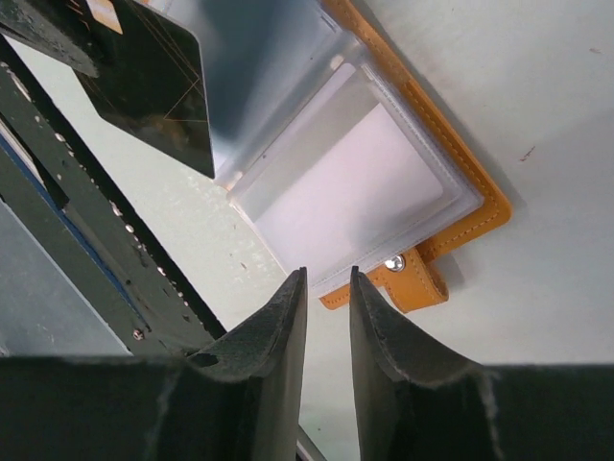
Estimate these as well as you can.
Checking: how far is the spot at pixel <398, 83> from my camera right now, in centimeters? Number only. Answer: 14
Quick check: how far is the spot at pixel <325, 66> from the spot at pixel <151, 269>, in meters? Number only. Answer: 0.20
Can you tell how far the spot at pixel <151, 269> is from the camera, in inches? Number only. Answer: 11
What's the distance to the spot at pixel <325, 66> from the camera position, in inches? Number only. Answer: 5
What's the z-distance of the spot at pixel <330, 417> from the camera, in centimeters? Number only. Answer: 26
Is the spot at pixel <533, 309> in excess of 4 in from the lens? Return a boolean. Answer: True
